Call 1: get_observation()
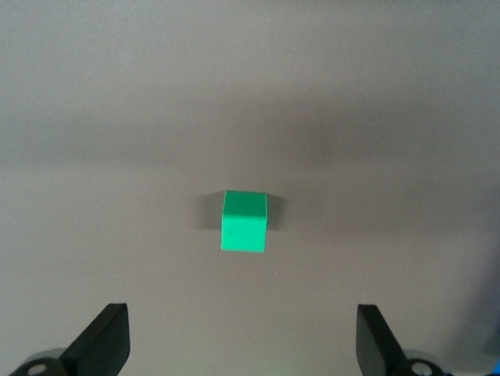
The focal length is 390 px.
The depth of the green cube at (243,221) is 28.6 cm.
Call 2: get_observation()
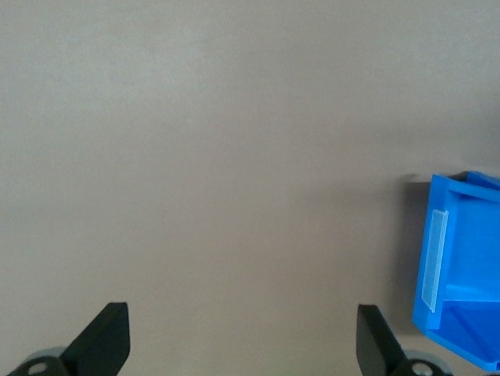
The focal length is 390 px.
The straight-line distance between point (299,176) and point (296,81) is 14.1 cm.
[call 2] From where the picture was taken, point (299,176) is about 59.6 cm away.
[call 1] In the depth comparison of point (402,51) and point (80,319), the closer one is point (402,51).
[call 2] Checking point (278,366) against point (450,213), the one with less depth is point (450,213).
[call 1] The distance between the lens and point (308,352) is 42.6 cm.
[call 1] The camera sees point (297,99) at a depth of 26.9 cm.
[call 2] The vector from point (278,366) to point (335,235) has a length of 25.8 cm.
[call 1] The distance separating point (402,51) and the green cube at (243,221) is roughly 15.9 cm.
